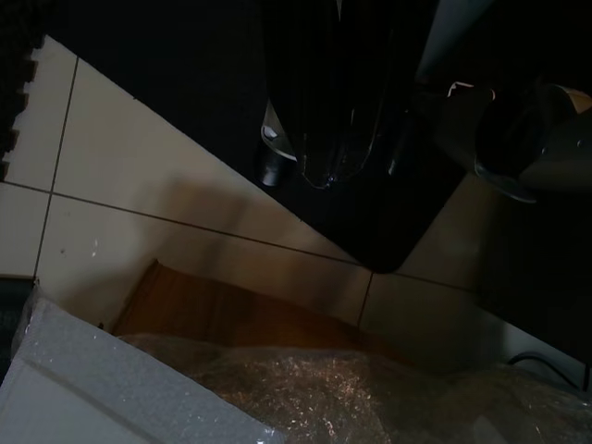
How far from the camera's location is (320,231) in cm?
64.8

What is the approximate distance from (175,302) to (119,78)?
15.48 inches

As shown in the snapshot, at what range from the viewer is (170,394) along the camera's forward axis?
0.247m

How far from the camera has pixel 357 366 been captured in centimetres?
34.5

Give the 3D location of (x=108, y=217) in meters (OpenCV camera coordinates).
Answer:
(-0.312, -0.014, 0.602)

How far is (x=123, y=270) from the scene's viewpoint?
61.2 cm

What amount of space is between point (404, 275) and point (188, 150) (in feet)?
1.461

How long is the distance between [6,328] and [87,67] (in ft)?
1.432

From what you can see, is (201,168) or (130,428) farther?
(201,168)

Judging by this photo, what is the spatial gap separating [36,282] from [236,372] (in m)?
0.475

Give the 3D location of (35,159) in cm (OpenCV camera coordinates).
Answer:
(-41.7, -10.7, 57.6)

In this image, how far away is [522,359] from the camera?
72.2cm

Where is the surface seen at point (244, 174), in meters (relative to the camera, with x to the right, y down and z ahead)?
(-0.088, -0.089, 0.621)

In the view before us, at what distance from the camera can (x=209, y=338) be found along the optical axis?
372mm

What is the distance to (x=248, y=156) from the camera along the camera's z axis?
0.619m

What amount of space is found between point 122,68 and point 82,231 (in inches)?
10.71

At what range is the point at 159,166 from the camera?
604 millimetres

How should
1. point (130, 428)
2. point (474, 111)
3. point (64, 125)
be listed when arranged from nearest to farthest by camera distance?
point (130, 428)
point (474, 111)
point (64, 125)

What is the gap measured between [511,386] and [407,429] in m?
0.151

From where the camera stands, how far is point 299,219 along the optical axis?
64.2 centimetres

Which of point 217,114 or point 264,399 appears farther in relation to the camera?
point 217,114

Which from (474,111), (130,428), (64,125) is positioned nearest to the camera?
(130,428)

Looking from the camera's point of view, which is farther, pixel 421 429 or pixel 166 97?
pixel 166 97
